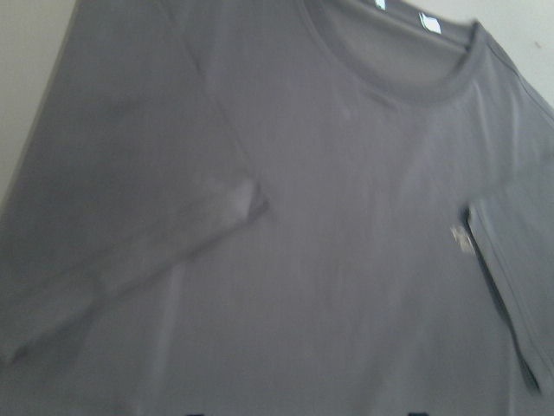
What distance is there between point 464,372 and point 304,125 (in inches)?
9.10

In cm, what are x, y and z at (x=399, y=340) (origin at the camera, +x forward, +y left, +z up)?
(29.9, -9.0, -9.6)

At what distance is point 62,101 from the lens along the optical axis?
23.1 cm

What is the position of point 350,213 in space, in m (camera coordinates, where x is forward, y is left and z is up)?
(0.299, -0.054, -0.002)

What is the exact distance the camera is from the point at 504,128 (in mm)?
383

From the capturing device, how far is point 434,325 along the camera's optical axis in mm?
313

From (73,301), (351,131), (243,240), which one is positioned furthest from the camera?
(351,131)

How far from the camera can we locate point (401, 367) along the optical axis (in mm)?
296

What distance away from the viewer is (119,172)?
23.8 centimetres

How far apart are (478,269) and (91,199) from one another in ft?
0.994

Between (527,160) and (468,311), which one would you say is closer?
(468,311)

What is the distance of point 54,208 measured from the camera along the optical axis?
0.221 metres

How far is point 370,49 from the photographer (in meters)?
0.331

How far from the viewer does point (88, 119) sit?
0.772 feet

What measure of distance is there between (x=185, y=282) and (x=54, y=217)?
3.21 inches

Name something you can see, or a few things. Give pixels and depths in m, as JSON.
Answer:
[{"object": "shirt", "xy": [304, 261], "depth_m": 0.278}]

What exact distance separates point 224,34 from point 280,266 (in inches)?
6.47
